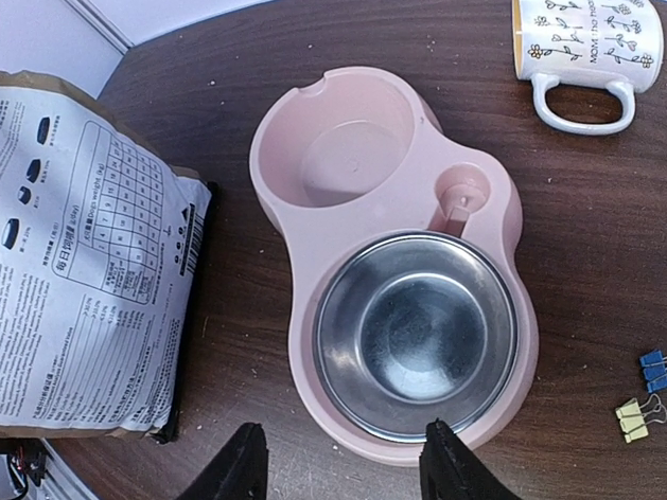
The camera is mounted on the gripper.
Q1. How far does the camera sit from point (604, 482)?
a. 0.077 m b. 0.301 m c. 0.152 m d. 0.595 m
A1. c

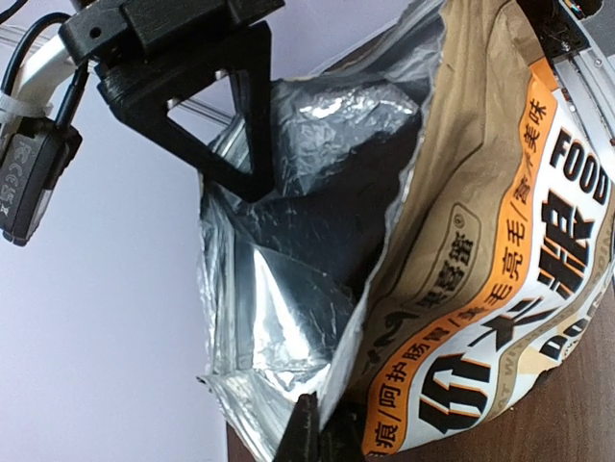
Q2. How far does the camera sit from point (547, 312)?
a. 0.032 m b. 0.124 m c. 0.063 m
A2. b

